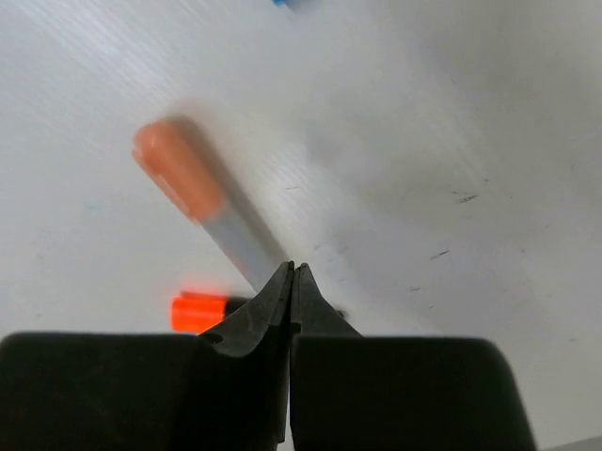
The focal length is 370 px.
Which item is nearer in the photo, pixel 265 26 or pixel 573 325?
pixel 265 26

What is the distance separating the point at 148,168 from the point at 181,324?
0.103 meters

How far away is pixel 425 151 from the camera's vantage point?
164 millimetres

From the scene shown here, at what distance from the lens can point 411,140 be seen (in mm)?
162

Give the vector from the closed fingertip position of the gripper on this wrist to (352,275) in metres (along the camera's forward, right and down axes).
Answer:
(0.065, 0.031, 0.012)

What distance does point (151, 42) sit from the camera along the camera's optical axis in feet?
0.470

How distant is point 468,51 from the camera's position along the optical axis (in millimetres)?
138

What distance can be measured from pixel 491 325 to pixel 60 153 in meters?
0.262

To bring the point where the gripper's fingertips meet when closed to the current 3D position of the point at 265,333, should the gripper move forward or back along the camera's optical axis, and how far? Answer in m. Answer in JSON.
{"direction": "back", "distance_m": 0.070}

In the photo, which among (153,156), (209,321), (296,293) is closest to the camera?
(296,293)

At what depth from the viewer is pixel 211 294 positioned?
0.760 ft

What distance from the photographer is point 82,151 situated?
6.90 inches

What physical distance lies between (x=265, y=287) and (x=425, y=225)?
10.7cm

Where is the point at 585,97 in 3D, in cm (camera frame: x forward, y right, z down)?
(14.5, 11.0, -5.0)

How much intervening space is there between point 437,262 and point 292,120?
11.2 cm

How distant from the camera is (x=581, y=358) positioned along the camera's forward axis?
0.248 metres

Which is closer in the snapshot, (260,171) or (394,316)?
(260,171)

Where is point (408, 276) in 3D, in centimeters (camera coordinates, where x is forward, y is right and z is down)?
(21.2, 5.7, 3.1)

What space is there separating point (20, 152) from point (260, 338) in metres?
0.177

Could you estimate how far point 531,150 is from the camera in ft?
0.526

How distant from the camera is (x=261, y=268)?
0.215 m

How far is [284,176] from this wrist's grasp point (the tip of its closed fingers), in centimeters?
5.0

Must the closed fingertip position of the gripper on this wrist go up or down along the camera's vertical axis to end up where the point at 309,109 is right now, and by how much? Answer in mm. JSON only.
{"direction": "up", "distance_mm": 67}

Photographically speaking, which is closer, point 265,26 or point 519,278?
point 265,26

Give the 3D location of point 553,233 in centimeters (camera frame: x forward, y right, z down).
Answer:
(18.7, 12.5, 0.5)

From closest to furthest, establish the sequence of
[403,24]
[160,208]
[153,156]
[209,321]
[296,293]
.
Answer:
[296,293] < [403,24] < [153,156] < [160,208] < [209,321]
